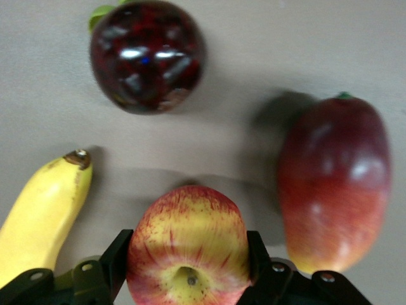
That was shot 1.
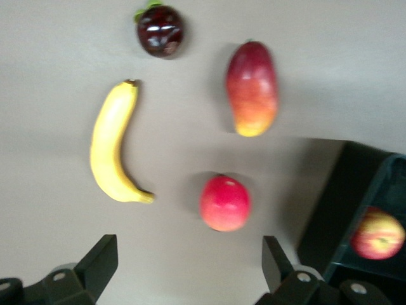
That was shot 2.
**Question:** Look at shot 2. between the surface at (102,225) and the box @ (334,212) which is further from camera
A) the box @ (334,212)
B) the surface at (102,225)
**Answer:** B

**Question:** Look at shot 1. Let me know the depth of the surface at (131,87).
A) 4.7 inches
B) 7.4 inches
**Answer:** A

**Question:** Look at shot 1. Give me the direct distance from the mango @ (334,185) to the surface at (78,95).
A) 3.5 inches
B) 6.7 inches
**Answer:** B

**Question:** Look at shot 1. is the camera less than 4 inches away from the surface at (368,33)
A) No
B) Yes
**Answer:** A

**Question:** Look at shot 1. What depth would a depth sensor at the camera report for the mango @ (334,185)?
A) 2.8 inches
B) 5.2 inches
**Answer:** B

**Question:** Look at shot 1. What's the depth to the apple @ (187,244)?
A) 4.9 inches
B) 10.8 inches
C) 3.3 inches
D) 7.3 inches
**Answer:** A

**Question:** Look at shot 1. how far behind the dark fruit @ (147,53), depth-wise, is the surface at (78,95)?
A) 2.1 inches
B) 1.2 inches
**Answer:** A

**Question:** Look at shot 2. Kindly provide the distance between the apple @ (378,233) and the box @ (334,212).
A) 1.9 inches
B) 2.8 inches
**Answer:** B

